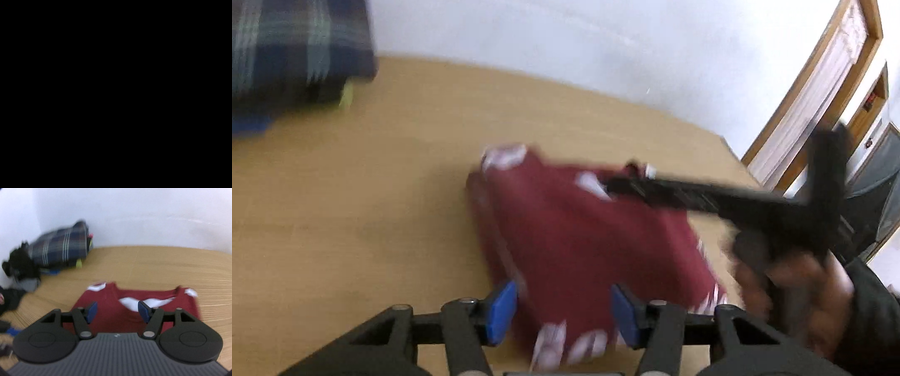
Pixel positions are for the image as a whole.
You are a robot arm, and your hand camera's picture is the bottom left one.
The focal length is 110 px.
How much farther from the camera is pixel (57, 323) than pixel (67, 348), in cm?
It's 2.2 cm deeper.
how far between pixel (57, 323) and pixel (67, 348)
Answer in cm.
I'd say 2.9 cm.
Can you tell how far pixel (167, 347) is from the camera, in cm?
Estimated at 4.8 cm.
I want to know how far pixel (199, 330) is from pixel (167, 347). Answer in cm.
approx 3.0 cm
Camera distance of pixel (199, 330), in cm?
Its depth is about 5.5 cm.
